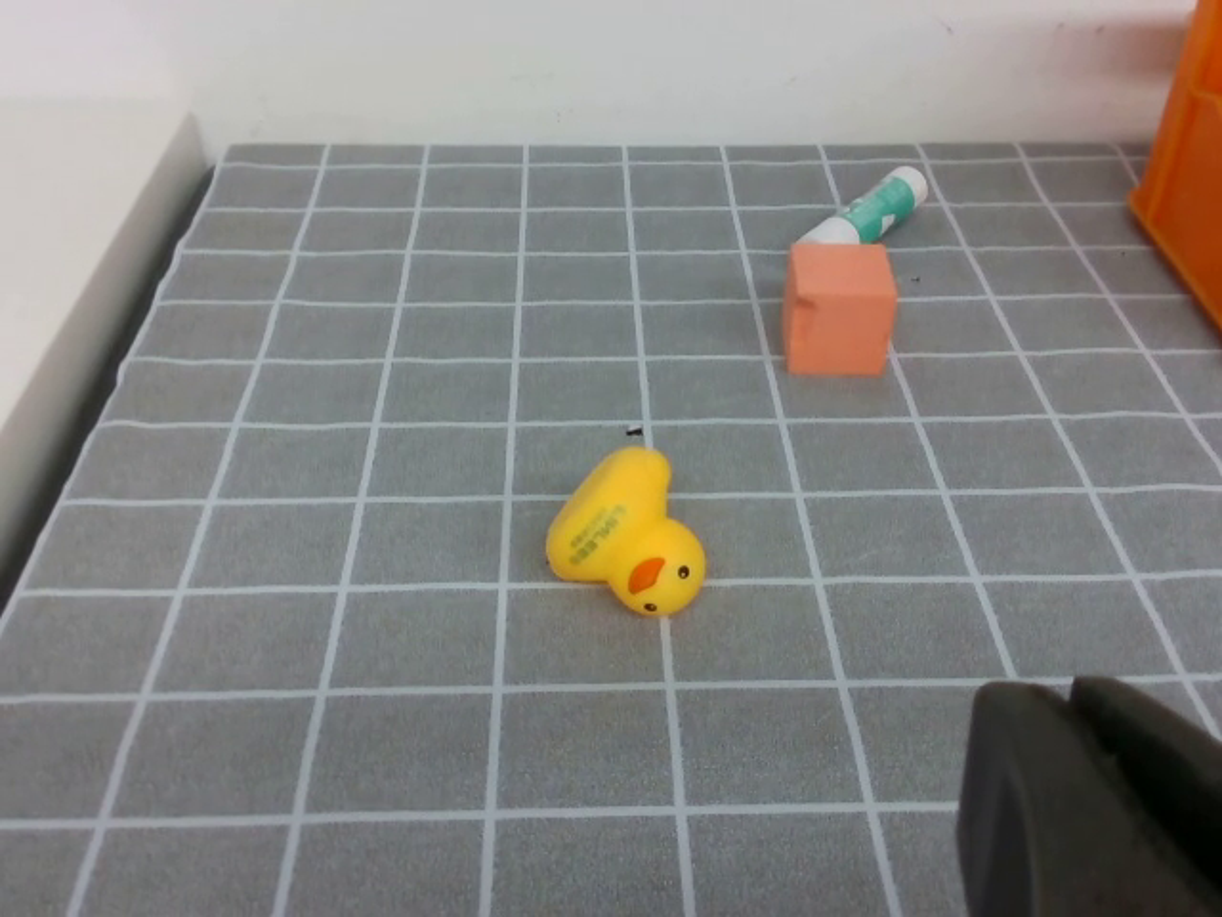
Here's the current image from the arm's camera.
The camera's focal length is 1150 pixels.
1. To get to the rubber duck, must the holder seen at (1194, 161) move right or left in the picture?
Left.
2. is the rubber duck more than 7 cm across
No.
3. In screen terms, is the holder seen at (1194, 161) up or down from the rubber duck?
Up.
